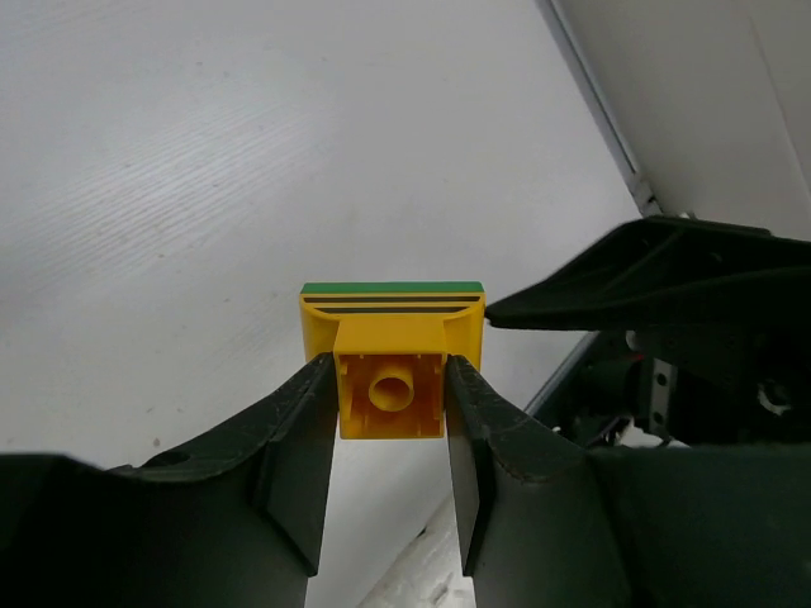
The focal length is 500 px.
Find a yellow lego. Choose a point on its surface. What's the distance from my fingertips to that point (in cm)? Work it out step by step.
Where the fingertips would meet: pixel (389, 365), depth ≈ 14.9 cm
Yellow lego: pixel (389, 335), depth ≈ 14.3 cm
Forward = object depth - fingertip depth = 14.3 - 14.9 = -0.6 cm
Right of the fingertips ≈ 0.0 cm
Down from the fingertips ≈ -0.9 cm
Distance = sqrt(forward^2 + right^2 + down^2) = sqrt((-0.6)^2 + 0.0^2 + (-0.9)^2) = 1.1 cm
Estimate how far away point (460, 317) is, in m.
0.15
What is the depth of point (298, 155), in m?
0.40
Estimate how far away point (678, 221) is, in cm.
18.6
